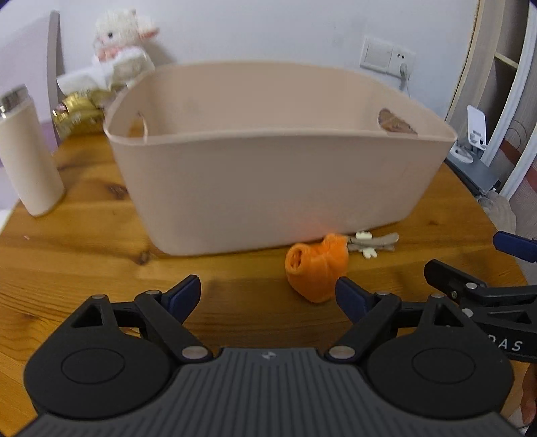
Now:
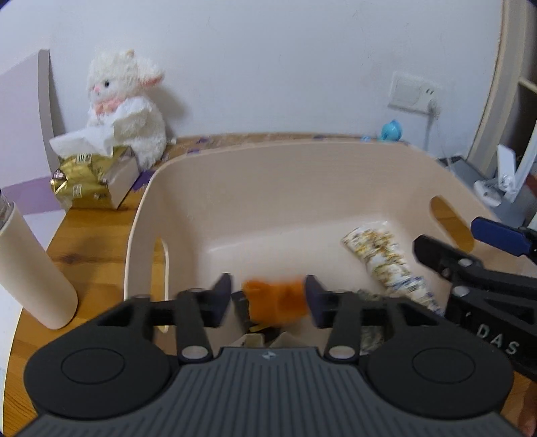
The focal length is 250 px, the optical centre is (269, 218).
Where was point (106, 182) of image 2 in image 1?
[102, 108]
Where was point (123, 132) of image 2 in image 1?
[121, 74]
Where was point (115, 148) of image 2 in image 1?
[113, 85]
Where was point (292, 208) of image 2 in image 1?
[253, 116]
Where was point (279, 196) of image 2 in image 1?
[242, 103]
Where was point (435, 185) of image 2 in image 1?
[380, 101]
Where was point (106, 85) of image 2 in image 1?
[109, 36]
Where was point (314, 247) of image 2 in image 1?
hidden
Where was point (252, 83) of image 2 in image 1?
[235, 41]
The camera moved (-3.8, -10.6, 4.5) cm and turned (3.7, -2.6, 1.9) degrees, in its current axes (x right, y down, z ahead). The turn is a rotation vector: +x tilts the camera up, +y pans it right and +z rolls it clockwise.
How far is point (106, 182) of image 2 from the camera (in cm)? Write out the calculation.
Match in image 1: (102, 108)
Lens distortion: too large to triangulate
Estimated depth ≈ 30.9 cm
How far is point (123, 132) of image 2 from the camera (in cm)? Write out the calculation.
Match in image 1: (121, 74)
Lens distortion: too large to triangulate
Estimated depth ≈ 34.9 cm
